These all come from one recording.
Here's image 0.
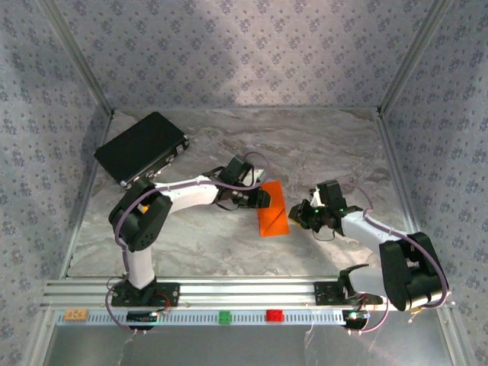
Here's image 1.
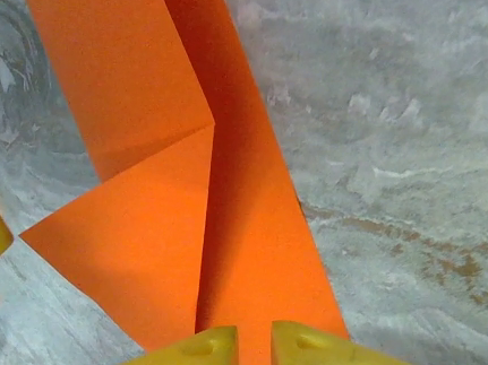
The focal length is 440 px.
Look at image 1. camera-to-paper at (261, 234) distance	127 millimetres
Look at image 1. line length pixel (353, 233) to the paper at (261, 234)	31 millimetres
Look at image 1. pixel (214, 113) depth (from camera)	127 millimetres
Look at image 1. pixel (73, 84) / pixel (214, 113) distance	84 millimetres
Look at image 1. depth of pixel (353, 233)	105 millimetres
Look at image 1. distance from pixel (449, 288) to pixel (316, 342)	32 millimetres
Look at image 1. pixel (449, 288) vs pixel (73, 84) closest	pixel (449, 288)
